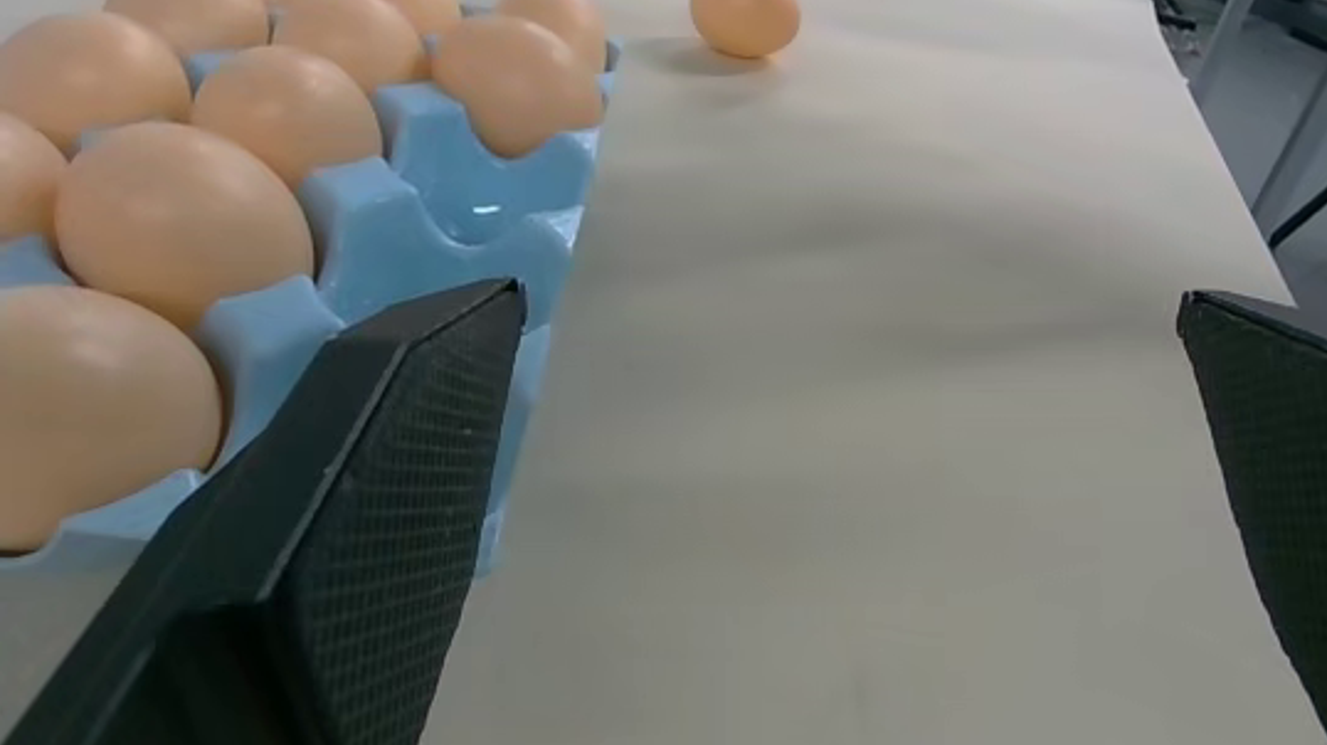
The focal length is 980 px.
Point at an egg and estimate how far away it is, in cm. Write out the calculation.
Pixel: (176, 220)
Opposite edges: (134, 126), (211, 302)
Size in the image = sqrt((211 - 134)^2 + (302 - 126)^2) = 192 px
Actual size ≈ 3.8 cm
Distance = focal length * actual size / size in the image = 980 * 3.8 / 192 = 19.4 cm
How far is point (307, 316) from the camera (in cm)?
18.9
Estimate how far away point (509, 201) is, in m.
0.26
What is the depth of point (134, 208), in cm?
17.6
